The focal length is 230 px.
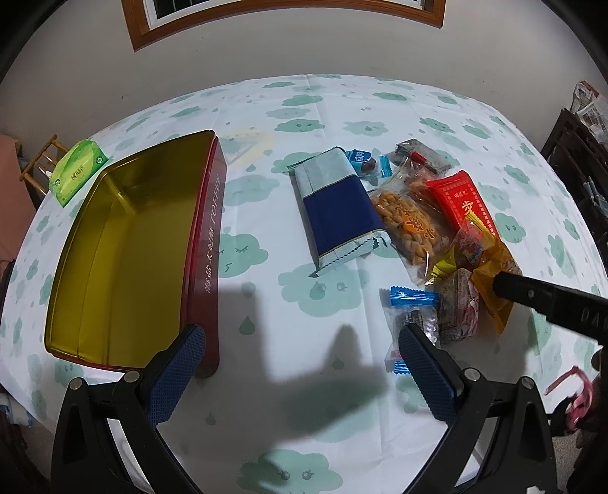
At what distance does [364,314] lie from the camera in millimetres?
161

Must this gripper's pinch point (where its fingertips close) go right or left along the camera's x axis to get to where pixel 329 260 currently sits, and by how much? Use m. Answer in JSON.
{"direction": "right", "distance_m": 0.020}

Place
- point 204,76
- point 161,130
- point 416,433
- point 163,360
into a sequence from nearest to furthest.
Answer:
point 163,360 < point 416,433 < point 161,130 < point 204,76

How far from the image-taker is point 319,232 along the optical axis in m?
0.180

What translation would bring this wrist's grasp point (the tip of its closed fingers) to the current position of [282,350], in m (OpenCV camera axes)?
(-0.014, 0.028, 0.020)

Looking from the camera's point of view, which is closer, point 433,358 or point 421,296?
point 433,358

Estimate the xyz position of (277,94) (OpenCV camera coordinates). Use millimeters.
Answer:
(-47, -304, 357)

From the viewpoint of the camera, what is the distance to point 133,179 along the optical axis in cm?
23.2

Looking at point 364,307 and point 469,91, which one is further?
point 469,91

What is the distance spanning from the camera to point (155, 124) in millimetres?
351

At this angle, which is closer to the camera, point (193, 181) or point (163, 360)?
point (163, 360)

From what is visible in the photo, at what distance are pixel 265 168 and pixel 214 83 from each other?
3.057 feet

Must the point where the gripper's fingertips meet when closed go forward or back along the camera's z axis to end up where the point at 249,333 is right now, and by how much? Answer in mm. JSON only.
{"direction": "forward", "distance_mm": 27}

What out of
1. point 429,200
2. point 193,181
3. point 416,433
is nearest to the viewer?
point 416,433

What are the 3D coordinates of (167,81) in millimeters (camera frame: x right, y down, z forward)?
(-615, -806, 699)

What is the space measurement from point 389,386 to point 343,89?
0.476 m

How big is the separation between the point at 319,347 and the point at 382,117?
0.340 metres

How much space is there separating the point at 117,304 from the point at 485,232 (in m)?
0.331

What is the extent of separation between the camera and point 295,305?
0.167 metres

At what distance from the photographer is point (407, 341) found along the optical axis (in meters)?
0.095

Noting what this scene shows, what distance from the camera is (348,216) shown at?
17.3 centimetres

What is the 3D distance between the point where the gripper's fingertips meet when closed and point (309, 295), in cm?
4.1

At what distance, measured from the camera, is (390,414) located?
0.406 ft

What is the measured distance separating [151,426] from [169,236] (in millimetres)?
198

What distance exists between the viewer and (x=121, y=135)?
36.1cm

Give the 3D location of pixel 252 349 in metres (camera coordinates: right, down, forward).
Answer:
(-0.035, 0.063, 0.152)

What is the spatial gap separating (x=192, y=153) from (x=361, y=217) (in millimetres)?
203
